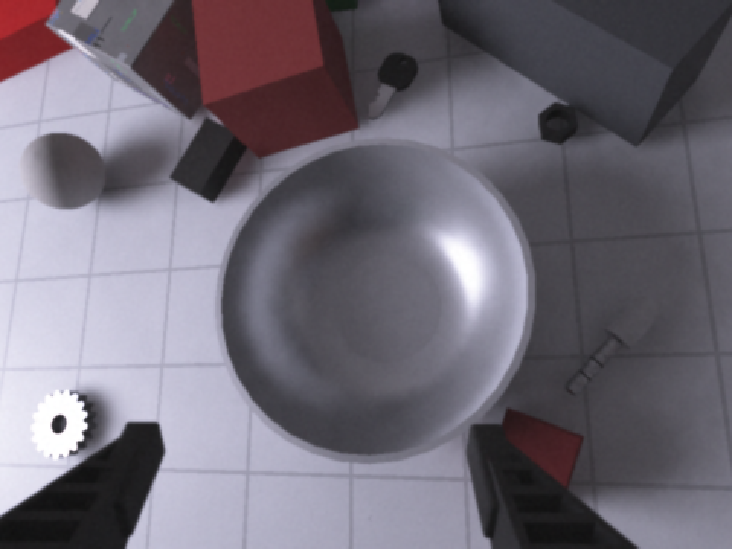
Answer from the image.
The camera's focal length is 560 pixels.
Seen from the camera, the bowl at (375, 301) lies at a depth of 267 mm.
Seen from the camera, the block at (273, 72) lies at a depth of 246 mm.
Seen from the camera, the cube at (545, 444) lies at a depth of 211 mm.
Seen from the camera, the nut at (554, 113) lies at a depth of 265 mm.
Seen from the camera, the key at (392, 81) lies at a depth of 293 mm.
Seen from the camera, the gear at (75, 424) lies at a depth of 291 mm.
